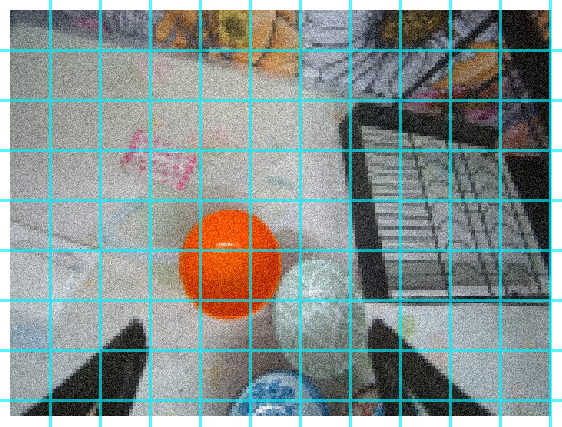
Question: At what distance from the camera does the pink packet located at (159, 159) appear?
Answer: around 305 mm

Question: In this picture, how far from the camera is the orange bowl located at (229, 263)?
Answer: around 300 mm

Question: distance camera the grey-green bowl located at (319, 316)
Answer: around 324 mm

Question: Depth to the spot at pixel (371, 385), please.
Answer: around 273 mm

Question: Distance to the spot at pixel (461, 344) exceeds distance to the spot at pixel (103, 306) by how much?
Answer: around 152 mm

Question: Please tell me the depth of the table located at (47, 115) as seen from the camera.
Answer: around 270 mm

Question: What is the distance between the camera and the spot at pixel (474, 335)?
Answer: around 410 mm

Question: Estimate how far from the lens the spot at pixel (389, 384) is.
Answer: around 91 mm

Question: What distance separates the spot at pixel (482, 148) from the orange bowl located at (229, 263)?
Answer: around 574 mm

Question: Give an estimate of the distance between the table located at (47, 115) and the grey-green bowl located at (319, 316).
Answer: around 445 mm

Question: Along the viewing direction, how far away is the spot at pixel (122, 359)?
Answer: around 73 mm

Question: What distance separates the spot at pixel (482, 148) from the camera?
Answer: around 524 mm

